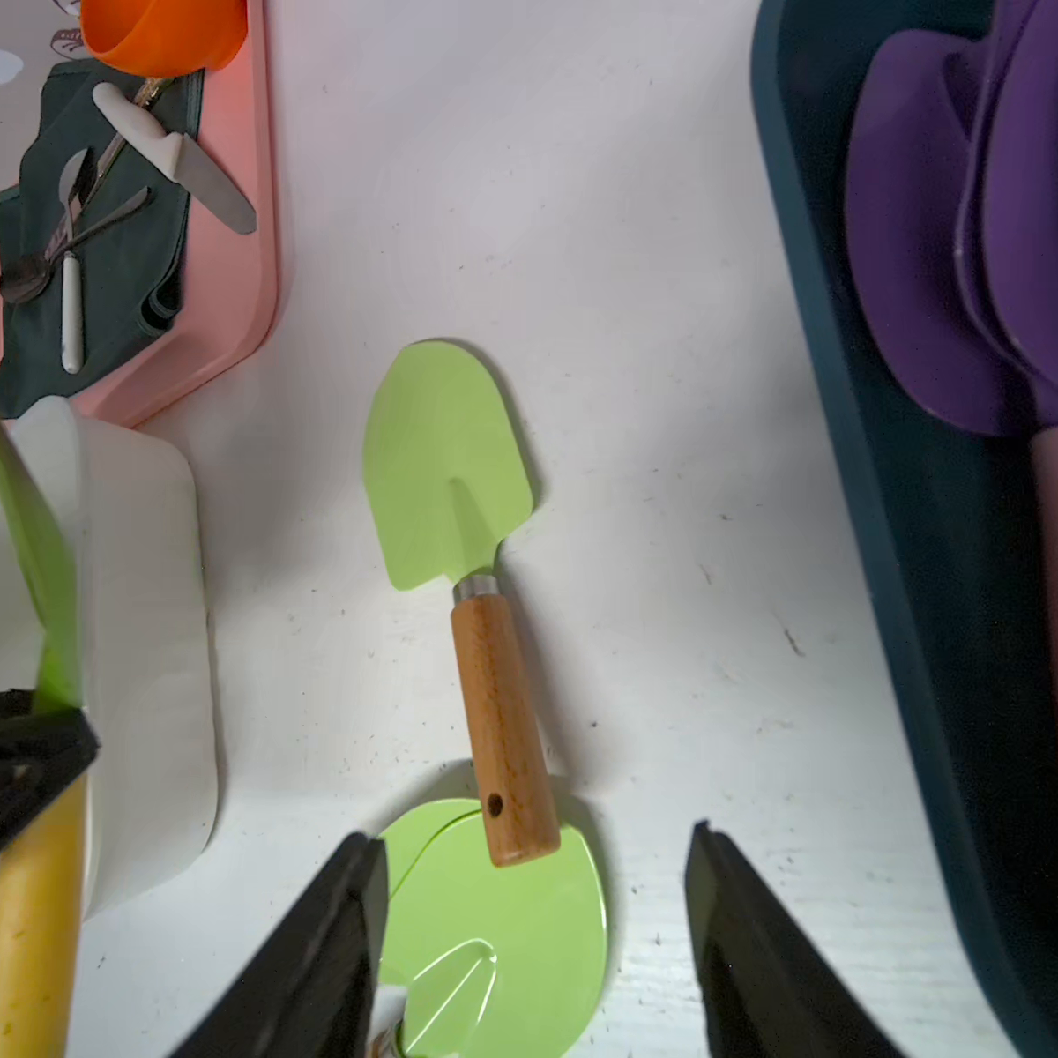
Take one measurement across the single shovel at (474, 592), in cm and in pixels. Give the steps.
Real size ≈ 19.2 cm
Edge pixels: (411, 346), (542, 855)
Size in pixels = sqrt((542 - 411)^2 + (855 - 346)^2) = 526 px
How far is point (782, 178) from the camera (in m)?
0.12
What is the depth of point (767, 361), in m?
0.19
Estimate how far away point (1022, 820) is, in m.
0.14
